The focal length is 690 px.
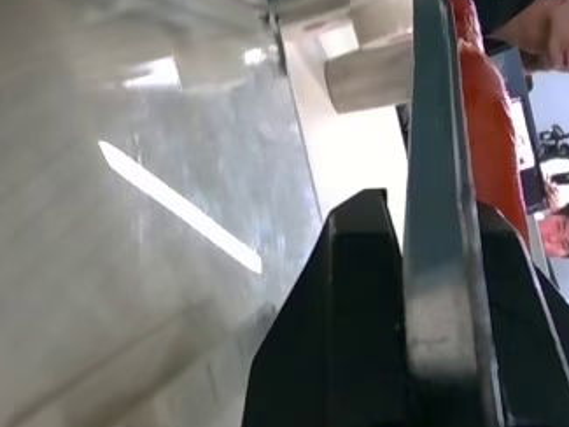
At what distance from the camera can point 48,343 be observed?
189 mm

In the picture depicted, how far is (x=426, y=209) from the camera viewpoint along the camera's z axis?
0.067 meters

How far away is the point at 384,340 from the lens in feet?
0.215

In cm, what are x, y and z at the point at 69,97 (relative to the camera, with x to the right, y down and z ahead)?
(-6.4, -3.5, 21.0)

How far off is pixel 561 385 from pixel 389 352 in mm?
16

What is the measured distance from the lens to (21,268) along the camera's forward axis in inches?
7.29

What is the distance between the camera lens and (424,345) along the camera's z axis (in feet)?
0.200

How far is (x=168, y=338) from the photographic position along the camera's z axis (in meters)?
0.233

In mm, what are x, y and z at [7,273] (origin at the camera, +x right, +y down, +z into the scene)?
(-69, 15, 181)

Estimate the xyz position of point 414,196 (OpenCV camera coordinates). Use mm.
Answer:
(13, -2, 69)

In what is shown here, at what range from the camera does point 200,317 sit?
0.250 metres

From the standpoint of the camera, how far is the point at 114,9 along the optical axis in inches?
9.17

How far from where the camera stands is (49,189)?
0.198m
